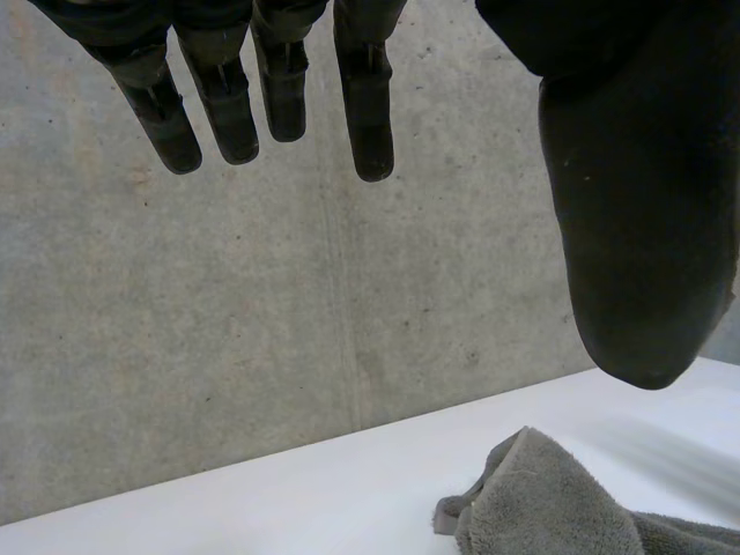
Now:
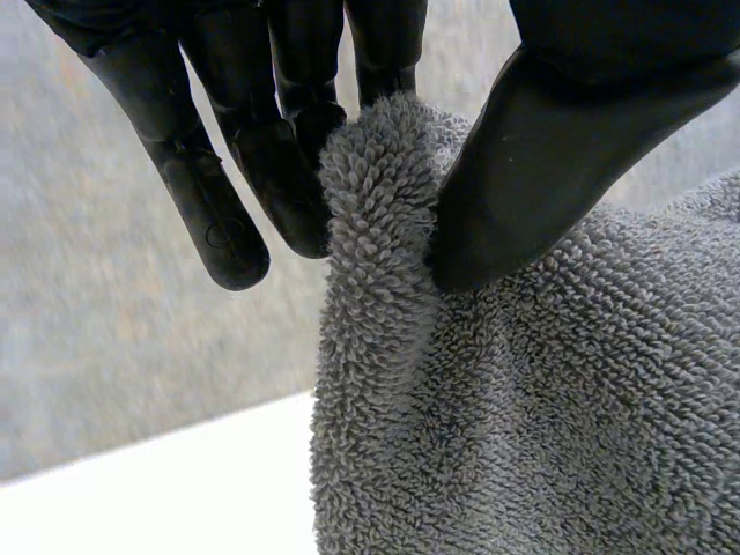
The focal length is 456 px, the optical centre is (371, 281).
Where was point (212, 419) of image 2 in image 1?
[195, 472]
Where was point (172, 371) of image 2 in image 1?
[160, 424]
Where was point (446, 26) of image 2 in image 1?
[437, 102]
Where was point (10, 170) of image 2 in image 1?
[27, 238]
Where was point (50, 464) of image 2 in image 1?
[39, 509]
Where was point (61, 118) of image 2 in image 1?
[75, 192]
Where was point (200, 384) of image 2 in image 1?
[186, 437]
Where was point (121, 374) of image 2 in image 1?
[113, 425]
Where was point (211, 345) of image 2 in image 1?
[198, 400]
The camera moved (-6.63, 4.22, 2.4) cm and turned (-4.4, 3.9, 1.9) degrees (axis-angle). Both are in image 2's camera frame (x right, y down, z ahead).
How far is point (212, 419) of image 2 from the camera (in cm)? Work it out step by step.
In image 1: (195, 472)
Lens distortion: small
With the camera's turn undone = (195, 472) rotated by (4.4, -3.9, -1.9) degrees = (170, 443)
Parallax in x = 170 - 212 = -42 px
Pixels from centre = 170 - 371 = -201 px
Depth = (focal length · move right - pixels from centre · move ahead) / parallax = (456 · (-6.63) - (-201) · 2.4) / (-42) = (-3023.28 - (-482.4)) / (-42) = -2540.88 / (-42) = 60.5 cm
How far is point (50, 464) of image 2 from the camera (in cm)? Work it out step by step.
In image 1: (39, 509)
Lens distortion: small
With the camera's turn undone = (39, 509) rotated by (4.4, -3.9, -1.9) degrees = (10, 489)
Parallax in x = 10 - 50 = -40 px
Pixels from centre = 10 - 371 = -361 px
Depth = (focal length · move right - pixels from centre · move ahead) / parallax = (456 · (-6.63) - (-361) · 2.4) / (-40) = (-3023.28 - (-866.4)) / (-40) = -2156.88 / (-40) = 53.9 cm
